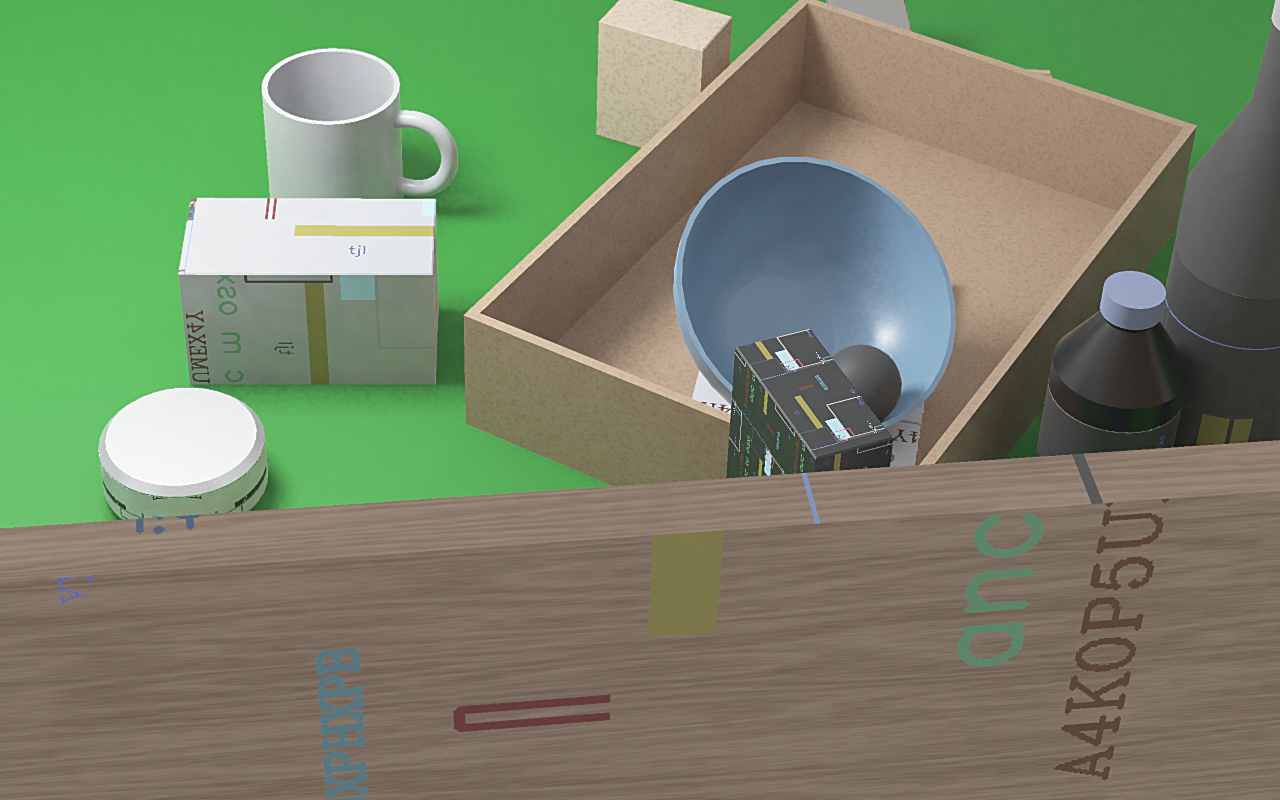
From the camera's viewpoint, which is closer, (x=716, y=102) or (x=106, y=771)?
(x=106, y=771)

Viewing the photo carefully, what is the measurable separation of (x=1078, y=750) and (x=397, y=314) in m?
0.71

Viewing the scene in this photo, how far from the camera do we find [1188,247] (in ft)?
4.19

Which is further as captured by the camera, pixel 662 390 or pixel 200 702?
pixel 662 390

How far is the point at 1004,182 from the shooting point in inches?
62.62

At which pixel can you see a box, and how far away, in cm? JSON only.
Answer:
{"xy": [655, 64], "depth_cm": 156.8}

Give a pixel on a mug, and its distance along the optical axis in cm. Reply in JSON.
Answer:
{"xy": [344, 145], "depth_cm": 148.7}

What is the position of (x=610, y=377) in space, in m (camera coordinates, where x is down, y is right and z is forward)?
(-0.012, -0.015, 1.327)

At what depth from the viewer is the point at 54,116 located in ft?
5.31

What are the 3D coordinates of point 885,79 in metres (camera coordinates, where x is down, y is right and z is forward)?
(-0.198, 0.152, 1.608)

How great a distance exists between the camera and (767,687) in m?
0.72

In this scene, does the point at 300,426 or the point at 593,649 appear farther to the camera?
the point at 300,426

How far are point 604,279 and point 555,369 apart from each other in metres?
0.15

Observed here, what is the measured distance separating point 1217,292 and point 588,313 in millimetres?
374

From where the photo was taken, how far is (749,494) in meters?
0.69

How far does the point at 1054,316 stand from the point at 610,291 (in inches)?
10.38

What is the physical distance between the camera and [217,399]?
1.36m

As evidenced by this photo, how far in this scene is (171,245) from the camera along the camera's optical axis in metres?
1.52

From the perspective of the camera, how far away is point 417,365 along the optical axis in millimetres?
1421
